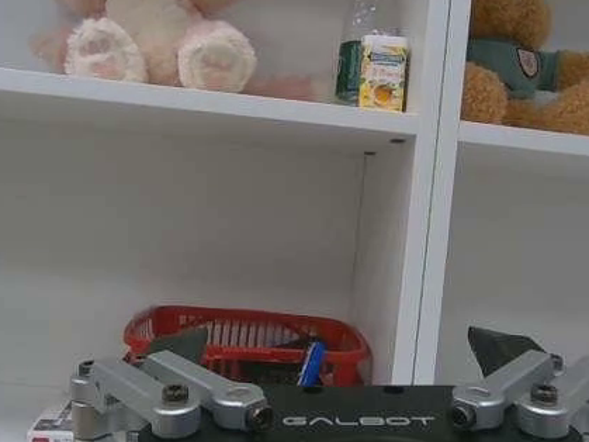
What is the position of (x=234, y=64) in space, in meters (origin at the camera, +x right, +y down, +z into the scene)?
(-0.055, -0.143, 0.500)

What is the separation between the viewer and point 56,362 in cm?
69.3

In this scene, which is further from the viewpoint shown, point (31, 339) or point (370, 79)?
point (31, 339)

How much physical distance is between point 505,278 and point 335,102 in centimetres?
33.4

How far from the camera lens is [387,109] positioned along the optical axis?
51.5 cm

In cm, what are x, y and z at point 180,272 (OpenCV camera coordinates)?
(-14.2, 6.4, 69.7)

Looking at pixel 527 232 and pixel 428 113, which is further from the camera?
pixel 527 232

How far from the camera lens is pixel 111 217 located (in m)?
0.690

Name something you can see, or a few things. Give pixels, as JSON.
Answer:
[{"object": "red basket", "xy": [245, 345]}]

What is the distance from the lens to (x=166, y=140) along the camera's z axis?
68.8cm

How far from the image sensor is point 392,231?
0.530m

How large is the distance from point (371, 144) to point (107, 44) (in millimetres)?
275

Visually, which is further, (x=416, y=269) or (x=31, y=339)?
(x=31, y=339)

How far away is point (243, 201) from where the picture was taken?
27.50 inches

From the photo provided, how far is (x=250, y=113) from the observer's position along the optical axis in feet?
1.523

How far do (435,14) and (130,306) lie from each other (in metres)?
0.489

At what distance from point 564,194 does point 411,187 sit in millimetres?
356

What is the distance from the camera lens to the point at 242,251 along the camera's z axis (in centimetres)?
70.1
